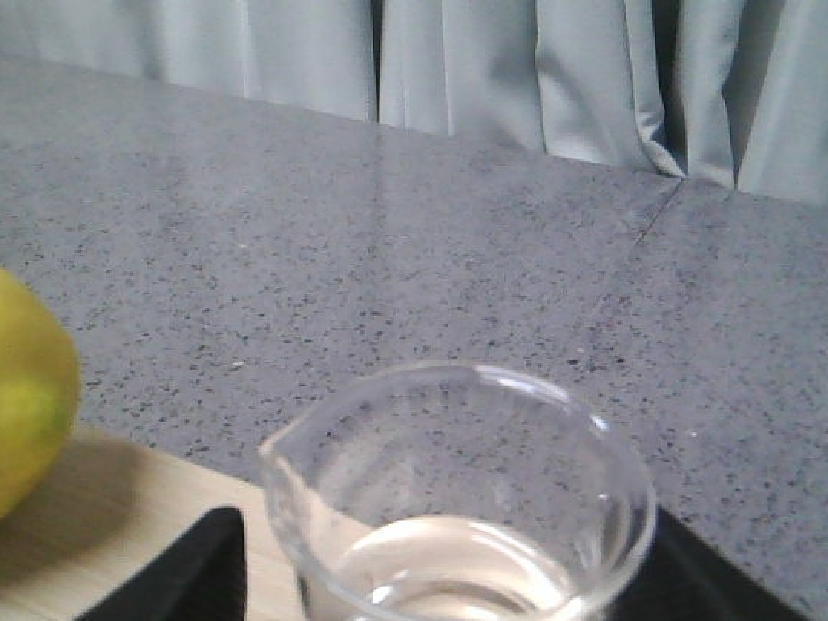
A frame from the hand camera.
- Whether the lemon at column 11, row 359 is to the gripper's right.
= no
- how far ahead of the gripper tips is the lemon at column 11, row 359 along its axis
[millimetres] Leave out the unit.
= 30
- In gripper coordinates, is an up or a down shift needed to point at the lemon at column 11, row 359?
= up
